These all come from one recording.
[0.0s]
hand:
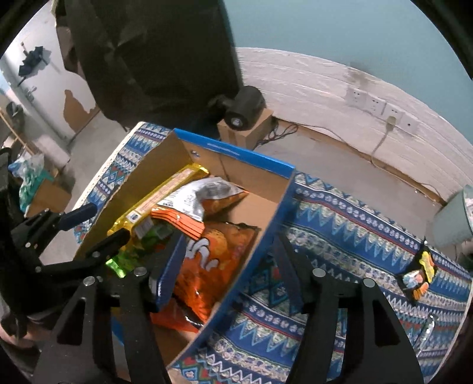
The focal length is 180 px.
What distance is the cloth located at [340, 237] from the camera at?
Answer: about 24.5 centimetres
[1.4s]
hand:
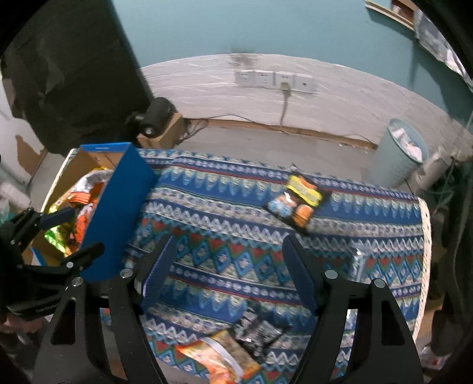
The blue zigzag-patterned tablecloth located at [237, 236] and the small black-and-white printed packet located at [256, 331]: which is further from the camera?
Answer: the blue zigzag-patterned tablecloth
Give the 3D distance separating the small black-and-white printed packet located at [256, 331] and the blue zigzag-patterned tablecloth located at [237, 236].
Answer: about 16.1 centimetres
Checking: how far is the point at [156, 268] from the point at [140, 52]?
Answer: about 99.6 centimetres
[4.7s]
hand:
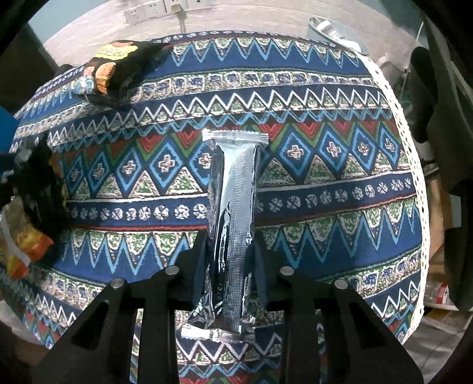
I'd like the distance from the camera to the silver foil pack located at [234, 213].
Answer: about 10.9 centimetres
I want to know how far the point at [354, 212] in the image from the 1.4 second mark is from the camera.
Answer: about 27.9 centimetres
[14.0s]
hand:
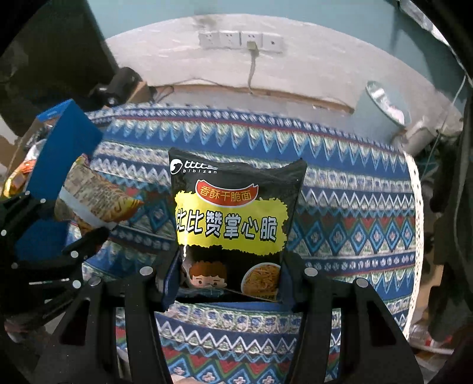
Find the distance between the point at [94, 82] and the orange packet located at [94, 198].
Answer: about 89.6 centimetres
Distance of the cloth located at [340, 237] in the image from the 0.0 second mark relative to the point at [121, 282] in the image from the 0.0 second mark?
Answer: about 29.0 centimetres
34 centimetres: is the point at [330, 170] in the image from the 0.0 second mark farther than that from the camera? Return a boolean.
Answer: true
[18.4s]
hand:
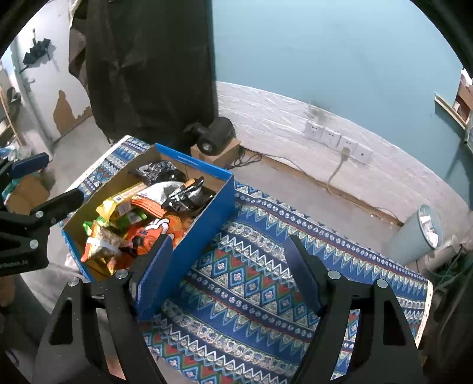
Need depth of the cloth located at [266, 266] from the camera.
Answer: about 32.3 centimetres
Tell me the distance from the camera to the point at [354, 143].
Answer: about 65.2 centimetres
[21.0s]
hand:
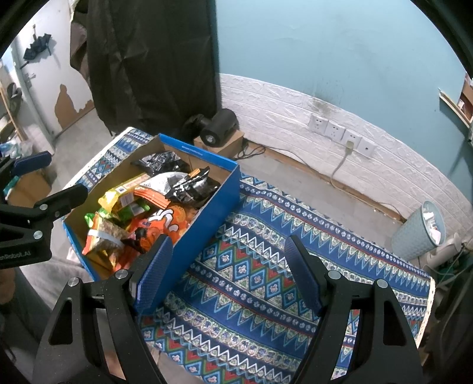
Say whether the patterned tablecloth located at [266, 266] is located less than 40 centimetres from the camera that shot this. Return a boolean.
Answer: true
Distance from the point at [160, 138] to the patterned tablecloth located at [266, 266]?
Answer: about 36.8 centimetres
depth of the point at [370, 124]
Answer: about 55.2 centimetres
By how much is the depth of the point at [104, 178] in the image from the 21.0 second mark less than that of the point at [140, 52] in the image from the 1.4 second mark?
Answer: 31.2 centimetres
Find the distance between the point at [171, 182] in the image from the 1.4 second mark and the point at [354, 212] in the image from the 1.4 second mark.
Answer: about 35.3 centimetres
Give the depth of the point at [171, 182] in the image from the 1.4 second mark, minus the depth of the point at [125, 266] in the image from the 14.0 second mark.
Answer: 13.8 centimetres
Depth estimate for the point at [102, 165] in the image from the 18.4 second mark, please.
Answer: about 52.2 centimetres
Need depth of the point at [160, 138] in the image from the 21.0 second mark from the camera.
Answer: about 40.7 centimetres
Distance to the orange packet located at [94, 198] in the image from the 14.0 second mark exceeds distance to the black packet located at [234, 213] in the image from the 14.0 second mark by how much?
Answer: about 3.7 centimetres
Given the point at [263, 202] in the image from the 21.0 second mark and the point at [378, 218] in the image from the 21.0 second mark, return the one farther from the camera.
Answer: the point at [378, 218] in the image from the 21.0 second mark
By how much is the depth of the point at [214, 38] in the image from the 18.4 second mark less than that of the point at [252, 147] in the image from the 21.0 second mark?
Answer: 40.1 centimetres
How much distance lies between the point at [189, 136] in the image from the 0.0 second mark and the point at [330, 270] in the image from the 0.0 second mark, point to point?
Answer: about 31.1 centimetres
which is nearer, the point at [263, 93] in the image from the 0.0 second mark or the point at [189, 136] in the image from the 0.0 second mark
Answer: the point at [189, 136] in the image from the 0.0 second mark
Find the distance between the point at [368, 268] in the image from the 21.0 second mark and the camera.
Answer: about 28.6 centimetres
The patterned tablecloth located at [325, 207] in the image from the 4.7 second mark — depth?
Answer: about 12.9 centimetres
